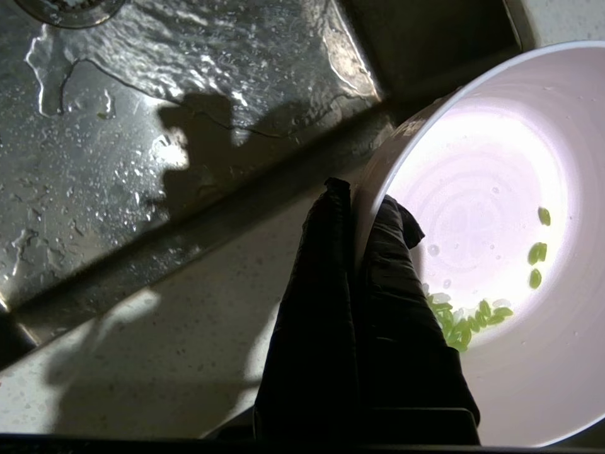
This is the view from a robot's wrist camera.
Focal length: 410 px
**Question:** Pixel 30,222 is less than 76 cm from camera, true? Yes or no?
**Answer:** Yes.

**Question:** Now find how far pixel 540,318 is from pixel 161,230.
**Answer:** About 37.4 cm.

**Question:** Is pixel 426,263 more in the foreground than pixel 161,230? Yes or no?
**Answer:** Yes.

